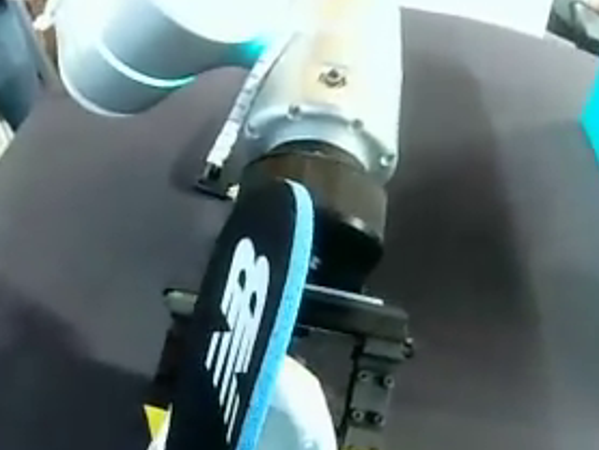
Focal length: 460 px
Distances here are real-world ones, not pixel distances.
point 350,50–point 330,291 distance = 149 mm
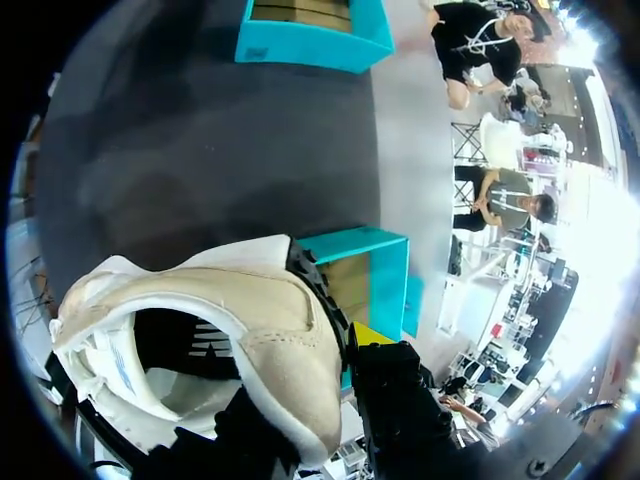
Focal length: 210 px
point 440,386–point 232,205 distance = 5766 mm
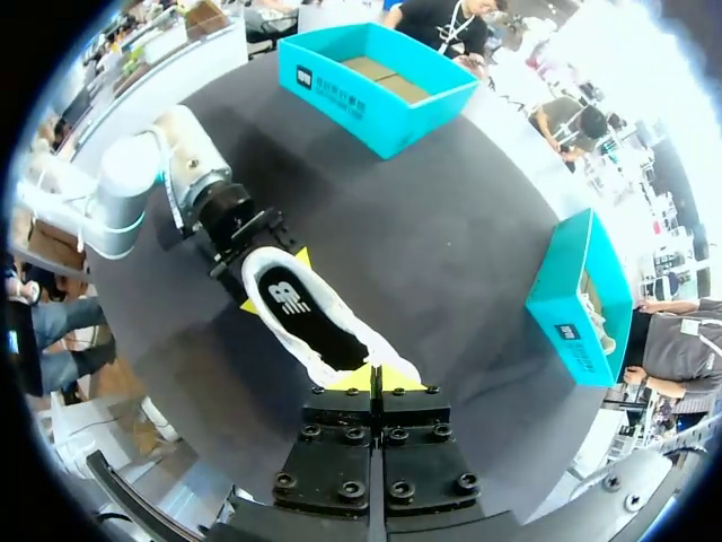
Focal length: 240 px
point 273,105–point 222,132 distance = 130 mm
